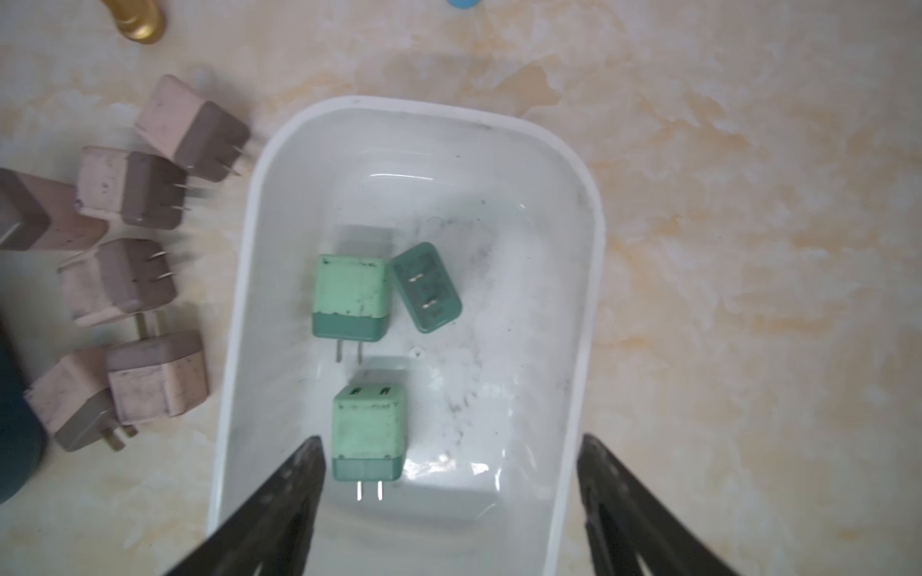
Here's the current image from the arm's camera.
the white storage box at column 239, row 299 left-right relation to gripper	Left.
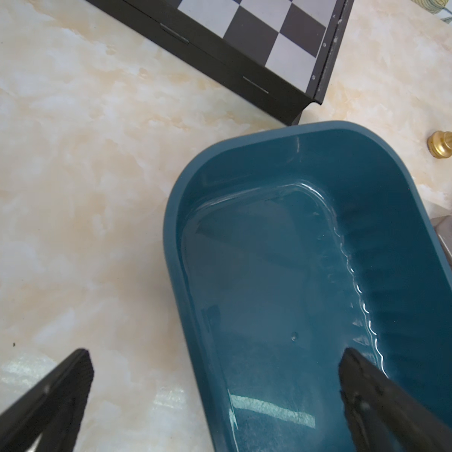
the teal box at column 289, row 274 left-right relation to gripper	Right.
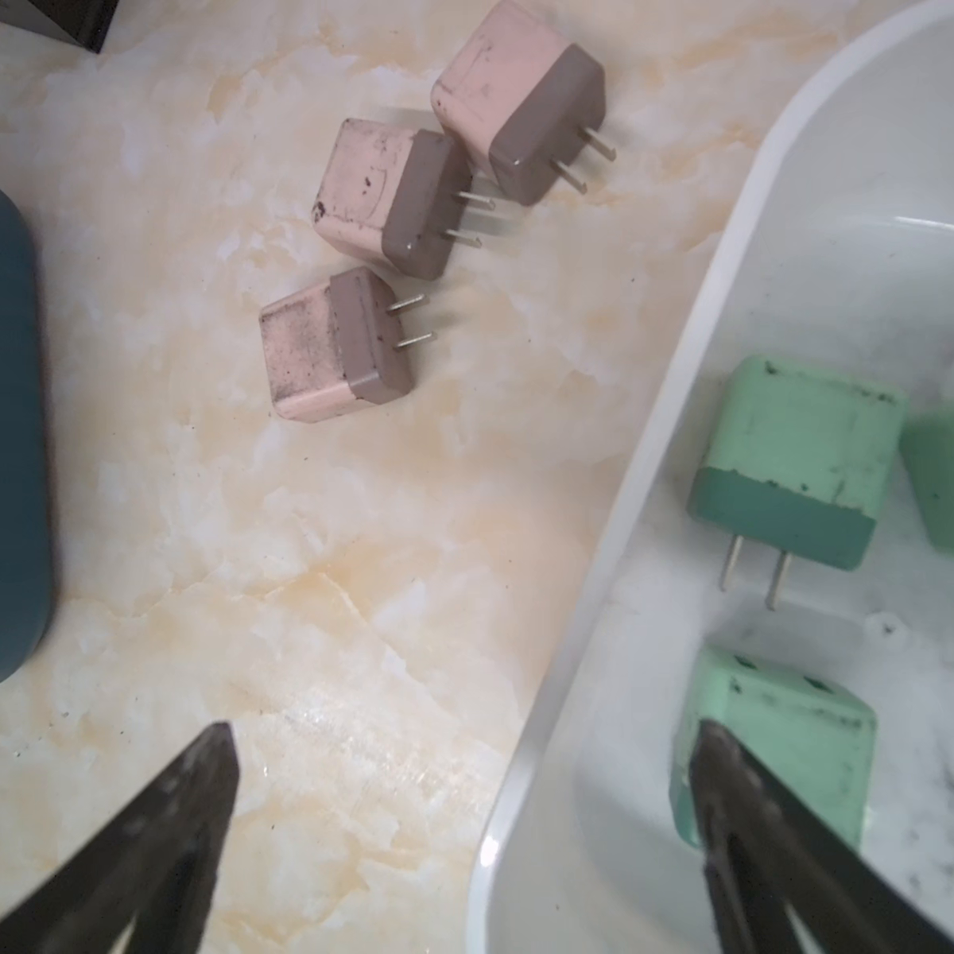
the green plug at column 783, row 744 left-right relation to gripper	Right.
